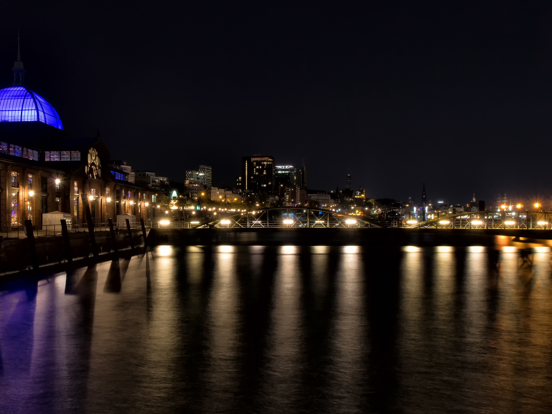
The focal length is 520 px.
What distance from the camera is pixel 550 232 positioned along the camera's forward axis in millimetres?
72518

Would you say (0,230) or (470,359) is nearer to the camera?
(470,359)

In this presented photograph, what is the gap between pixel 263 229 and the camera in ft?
248

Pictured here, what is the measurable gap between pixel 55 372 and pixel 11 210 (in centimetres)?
4173

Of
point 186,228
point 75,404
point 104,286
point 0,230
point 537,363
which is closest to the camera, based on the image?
point 75,404

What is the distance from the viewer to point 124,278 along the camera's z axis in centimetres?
3124

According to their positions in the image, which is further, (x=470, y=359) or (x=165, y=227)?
(x=165, y=227)

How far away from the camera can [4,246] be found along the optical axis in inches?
1184

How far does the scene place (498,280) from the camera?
32.0m

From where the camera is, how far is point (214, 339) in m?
15.1

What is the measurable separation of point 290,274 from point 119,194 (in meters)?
50.7

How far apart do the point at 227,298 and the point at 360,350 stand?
10.6m

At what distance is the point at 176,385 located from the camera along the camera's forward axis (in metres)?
10.7

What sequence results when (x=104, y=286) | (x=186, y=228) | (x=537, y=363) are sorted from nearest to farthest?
(x=537, y=363)
(x=104, y=286)
(x=186, y=228)

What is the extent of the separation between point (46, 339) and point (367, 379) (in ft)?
31.3

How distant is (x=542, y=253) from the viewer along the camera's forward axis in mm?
56412

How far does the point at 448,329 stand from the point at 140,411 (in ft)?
37.1

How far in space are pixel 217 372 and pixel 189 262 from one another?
32.7 metres

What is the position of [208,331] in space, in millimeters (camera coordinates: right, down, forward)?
(-2116, 3903, 16316)

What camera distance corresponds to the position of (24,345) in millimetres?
14431

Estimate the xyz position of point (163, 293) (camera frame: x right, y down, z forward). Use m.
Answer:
(-5.52, 4.25, 25.42)

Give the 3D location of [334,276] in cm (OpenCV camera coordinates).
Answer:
(367, 440, 3326)

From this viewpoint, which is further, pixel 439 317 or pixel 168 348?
pixel 439 317
